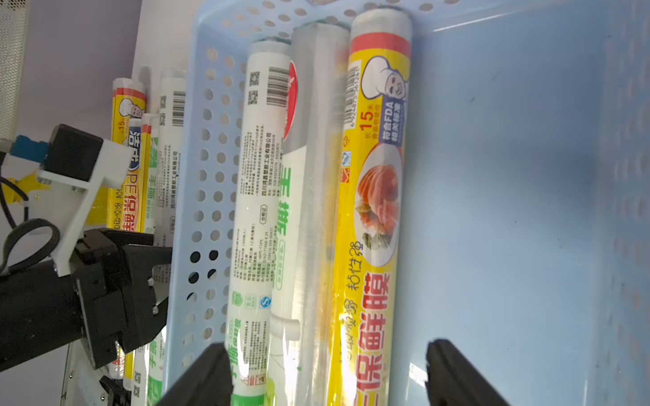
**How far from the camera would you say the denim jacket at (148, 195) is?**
I can't answer that: there isn't a denim jacket in the photo.

**Estimate the camera's range to the surface at (376, 112).**
17.6 centimeters, roughly.

**Depth check: is the surface at (228, 362) in front of the surface at (341, 401) from the camera's point of view?**
Yes.

